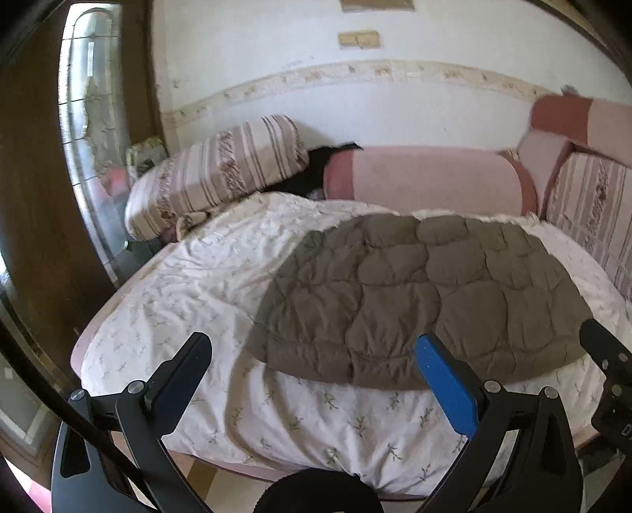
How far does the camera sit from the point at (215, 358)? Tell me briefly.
The point at (215, 358) sits about 328 millimetres away.
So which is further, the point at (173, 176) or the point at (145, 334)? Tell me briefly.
The point at (173, 176) lies farther out.
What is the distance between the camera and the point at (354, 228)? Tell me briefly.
Depth: 412 millimetres.
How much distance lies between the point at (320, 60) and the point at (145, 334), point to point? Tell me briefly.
Somewhere around 1143 millimetres.
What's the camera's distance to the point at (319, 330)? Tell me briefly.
Its depth is about 267 millimetres.
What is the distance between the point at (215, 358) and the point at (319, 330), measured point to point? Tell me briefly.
Approximately 183 millimetres.
